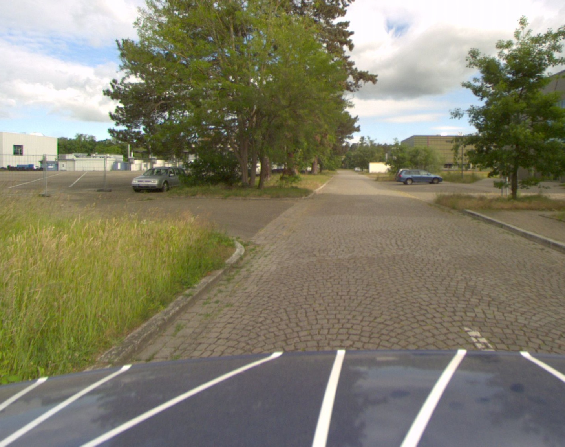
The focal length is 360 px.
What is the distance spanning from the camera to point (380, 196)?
65.4 feet

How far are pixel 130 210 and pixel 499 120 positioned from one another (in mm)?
14255

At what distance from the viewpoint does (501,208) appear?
11484 mm

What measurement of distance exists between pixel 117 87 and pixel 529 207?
24.3 m

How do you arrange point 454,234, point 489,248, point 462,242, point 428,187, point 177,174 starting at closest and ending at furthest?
point 489,248
point 462,242
point 454,234
point 177,174
point 428,187

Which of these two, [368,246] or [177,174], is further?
[177,174]

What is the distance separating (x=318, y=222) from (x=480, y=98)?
9.95 m

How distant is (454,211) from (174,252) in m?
11.4

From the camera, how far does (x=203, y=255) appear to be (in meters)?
6.30

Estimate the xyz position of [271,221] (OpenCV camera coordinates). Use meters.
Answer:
(-0.26, -0.08, 11.48)

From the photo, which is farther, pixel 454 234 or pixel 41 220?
pixel 454 234

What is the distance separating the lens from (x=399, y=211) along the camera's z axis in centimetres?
1309

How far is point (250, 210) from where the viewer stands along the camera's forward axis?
1394 cm

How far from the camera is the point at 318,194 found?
23.4m

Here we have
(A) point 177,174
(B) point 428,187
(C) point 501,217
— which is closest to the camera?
(C) point 501,217

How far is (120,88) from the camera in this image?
2396 cm

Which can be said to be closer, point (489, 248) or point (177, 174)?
point (489, 248)

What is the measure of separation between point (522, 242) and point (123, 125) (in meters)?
26.8

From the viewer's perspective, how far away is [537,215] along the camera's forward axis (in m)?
10.7

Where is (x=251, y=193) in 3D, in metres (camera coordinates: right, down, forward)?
(-1.47, -1.56, 18.62)

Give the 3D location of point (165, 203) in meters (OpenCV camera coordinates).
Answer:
(-5.01, -0.97, 16.97)

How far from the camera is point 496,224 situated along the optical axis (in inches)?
368

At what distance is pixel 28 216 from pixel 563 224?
11.6 metres
